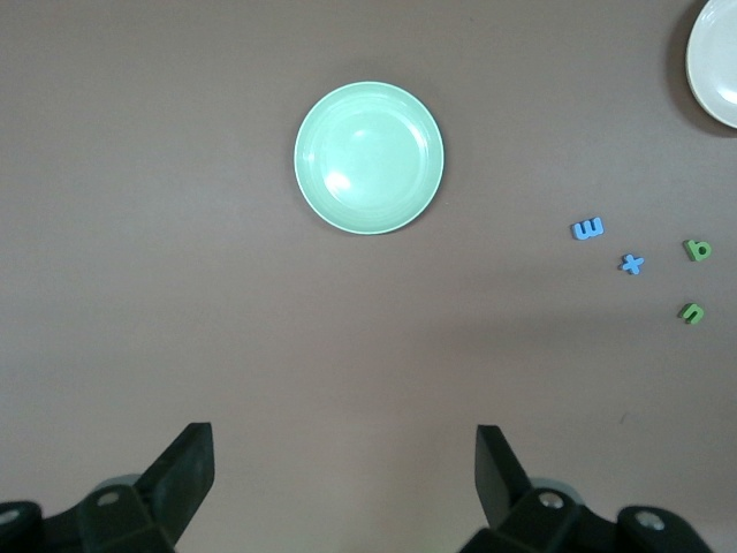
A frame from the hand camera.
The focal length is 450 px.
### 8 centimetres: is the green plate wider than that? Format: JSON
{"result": true}

